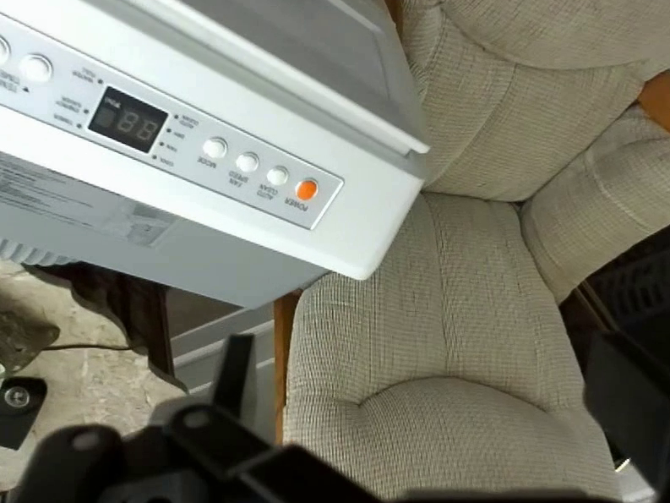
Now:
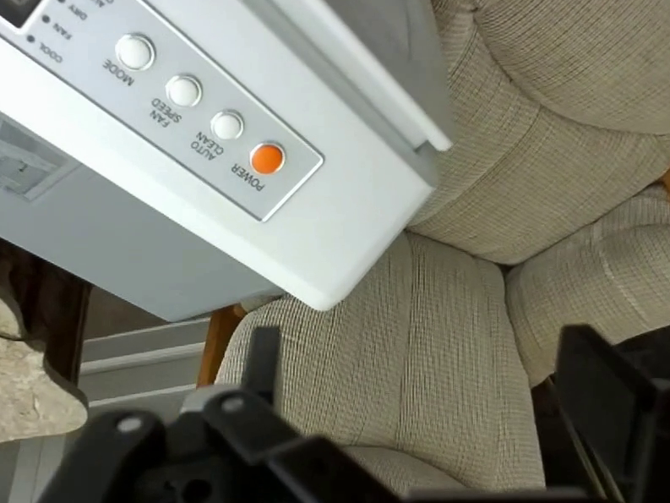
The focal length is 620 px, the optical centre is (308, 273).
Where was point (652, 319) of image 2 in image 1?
[650, 224]
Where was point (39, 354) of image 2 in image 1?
[144, 357]
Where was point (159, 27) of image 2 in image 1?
[227, 130]
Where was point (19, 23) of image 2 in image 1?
[146, 150]
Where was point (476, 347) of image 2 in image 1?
[501, 280]
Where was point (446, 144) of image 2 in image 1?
[425, 148]
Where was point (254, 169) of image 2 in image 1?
[299, 198]
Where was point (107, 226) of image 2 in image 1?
[205, 253]
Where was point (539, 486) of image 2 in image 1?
[578, 386]
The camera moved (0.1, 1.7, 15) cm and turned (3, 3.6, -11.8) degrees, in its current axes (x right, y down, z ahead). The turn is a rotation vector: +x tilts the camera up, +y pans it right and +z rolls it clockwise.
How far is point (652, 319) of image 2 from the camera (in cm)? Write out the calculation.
Same point in image 1: (650, 224)
Lens distortion: small
Without the rotation = (650, 224) rotated by (-3, -3.6, 11.8) degrees = (601, 322)
Shift in x = 601 - 652 = -51 px
Pixels from centre = 601 - 308 = 293 px
Depth = (focal length * move right - pixels from centre * move ahead) / shift = (620 * 0.1 - 293 * 15) / (-51) = (62 - 4395) / (-51) = -4333 / (-51) = 85.0 cm
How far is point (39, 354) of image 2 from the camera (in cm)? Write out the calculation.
Same point in image 1: (144, 357)
Lens distortion: small
Without the rotation = (144, 357) rotated by (-3, -3.6, 11.8) degrees = (83, 352)
Shift in x = 83 - 39 = 44 px
Pixels from centre = 83 - 308 = -225 px
Depth = (focal length * move right - pixels from centre * move ahead) / shift = (620 * 0.1 - (-225) * 15) / 44 = (62 - (-3375)) / 44 = 3437 / 44 = 78.1 cm
